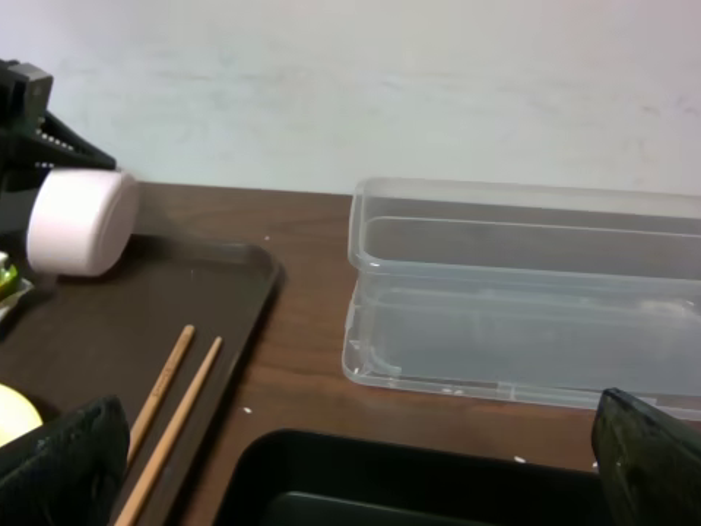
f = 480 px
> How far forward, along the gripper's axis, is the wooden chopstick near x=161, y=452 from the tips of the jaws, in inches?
Close to 5.1in.
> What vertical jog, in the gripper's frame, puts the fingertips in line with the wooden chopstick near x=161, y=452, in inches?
It's 5.6in down in the gripper's frame.
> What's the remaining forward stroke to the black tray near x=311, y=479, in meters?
It's 0.111m.
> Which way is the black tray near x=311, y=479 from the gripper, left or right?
Pretty sure it's left.
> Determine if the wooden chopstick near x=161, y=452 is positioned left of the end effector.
Yes.
